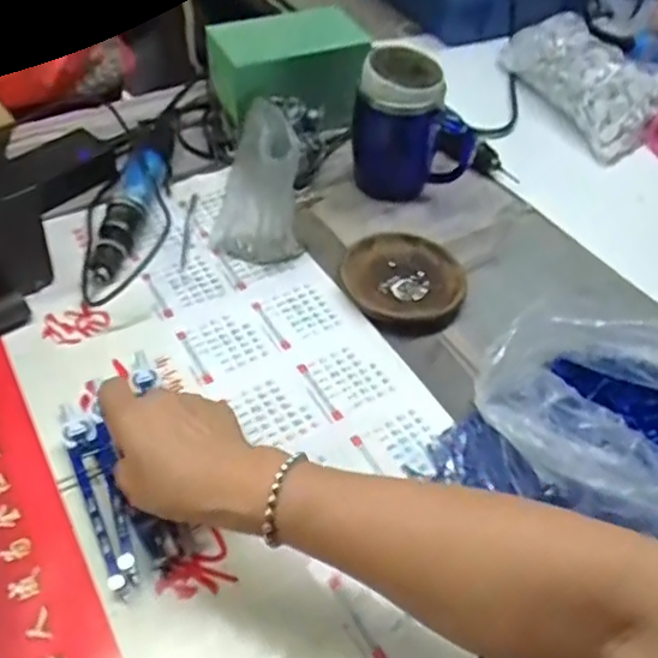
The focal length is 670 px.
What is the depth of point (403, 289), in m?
0.596
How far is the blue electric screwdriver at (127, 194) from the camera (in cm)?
65.8
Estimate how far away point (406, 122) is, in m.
0.636
